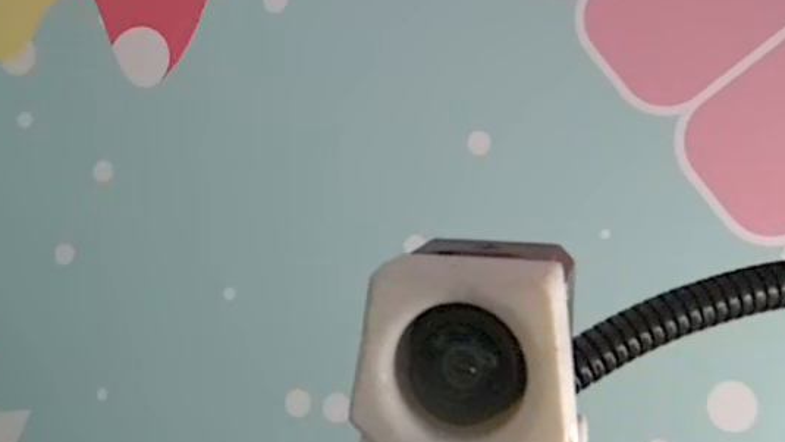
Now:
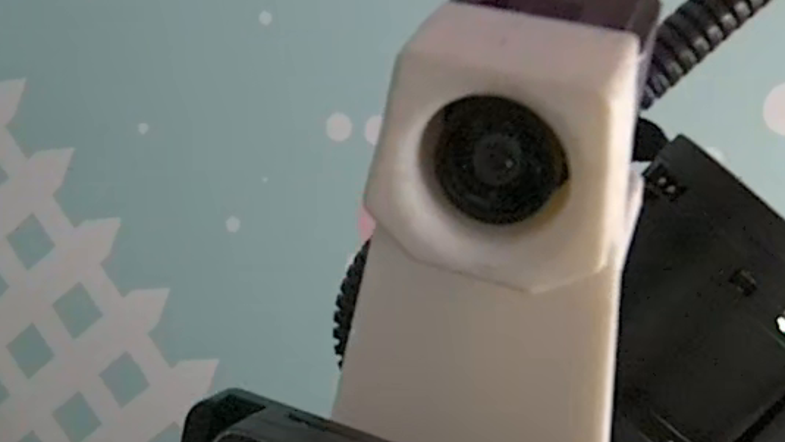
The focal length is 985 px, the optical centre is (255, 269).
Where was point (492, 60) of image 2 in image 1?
moved
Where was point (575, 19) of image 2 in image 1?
moved
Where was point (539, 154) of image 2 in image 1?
moved
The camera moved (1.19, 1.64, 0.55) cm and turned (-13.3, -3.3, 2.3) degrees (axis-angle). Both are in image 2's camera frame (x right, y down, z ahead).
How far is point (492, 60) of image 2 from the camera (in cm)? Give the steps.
Same point in image 1: it moved, so can't triangulate
Depth ≈ 13.6 cm
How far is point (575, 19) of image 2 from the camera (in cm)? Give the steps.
Same point in image 1: it moved, so can't triangulate
Depth ≈ 13.7 cm
